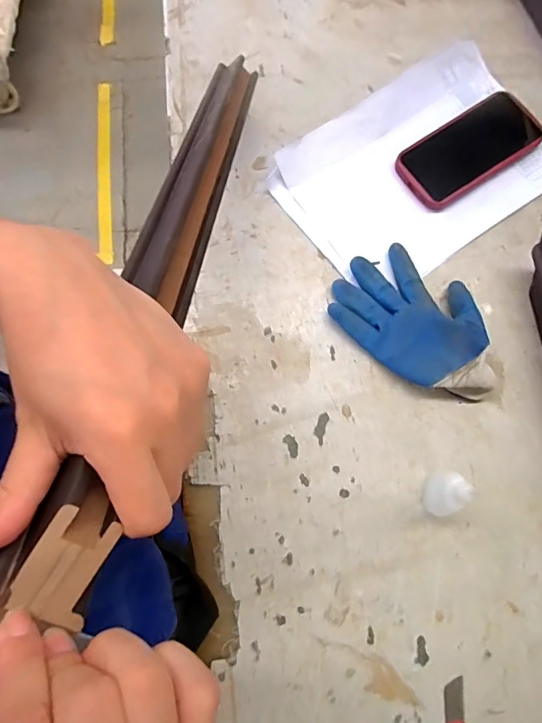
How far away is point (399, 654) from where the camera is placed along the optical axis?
401mm

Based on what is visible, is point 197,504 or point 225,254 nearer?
point 197,504

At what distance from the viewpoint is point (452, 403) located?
46.5 cm

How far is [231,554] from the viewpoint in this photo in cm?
41.3

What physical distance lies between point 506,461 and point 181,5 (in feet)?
2.224

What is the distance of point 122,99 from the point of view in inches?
79.30

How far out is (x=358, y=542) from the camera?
1.401 ft

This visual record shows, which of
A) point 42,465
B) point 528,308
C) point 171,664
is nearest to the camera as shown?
point 171,664

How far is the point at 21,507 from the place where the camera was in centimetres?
16.7

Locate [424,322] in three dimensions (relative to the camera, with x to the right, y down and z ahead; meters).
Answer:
(0.157, -0.039, 0.464)

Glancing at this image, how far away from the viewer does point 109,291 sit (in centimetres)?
19.5

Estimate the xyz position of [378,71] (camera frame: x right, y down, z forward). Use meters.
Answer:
(0.132, -0.354, 0.579)

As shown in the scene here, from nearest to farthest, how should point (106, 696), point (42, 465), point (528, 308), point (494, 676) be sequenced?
point (106, 696) < point (42, 465) < point (494, 676) < point (528, 308)

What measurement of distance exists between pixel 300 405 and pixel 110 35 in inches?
90.73

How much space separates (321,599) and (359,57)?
24.33 inches

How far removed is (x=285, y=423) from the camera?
45.8 centimetres

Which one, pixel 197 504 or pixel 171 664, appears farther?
pixel 197 504

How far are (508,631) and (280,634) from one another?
8.32 inches

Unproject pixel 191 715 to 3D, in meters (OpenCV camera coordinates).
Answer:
(-0.027, 0.119, 0.142)

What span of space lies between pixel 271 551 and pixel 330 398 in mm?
162

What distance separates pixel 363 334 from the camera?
476mm

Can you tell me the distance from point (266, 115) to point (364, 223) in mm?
186

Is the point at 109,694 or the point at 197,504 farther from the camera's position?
the point at 197,504
